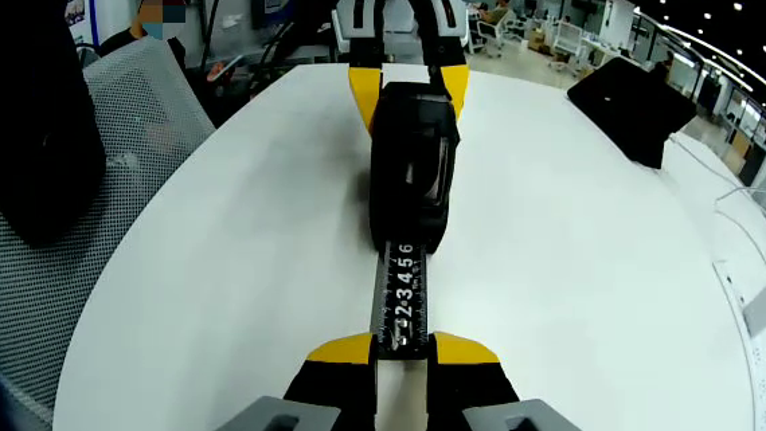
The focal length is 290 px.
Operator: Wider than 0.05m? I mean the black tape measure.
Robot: No
